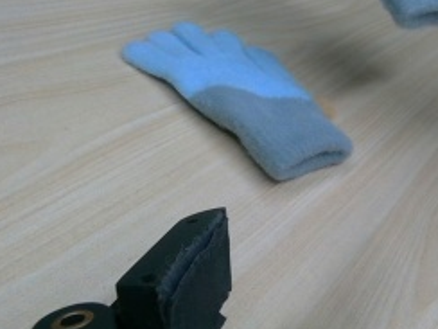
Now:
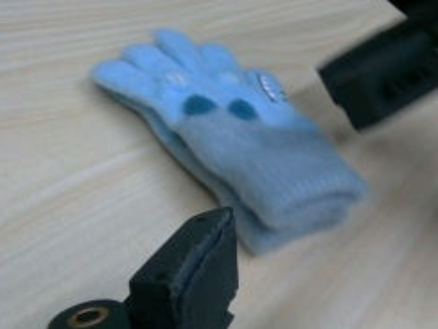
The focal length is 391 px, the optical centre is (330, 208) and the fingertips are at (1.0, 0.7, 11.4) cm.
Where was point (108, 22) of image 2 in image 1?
[130, 16]
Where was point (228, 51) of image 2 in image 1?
[234, 33]
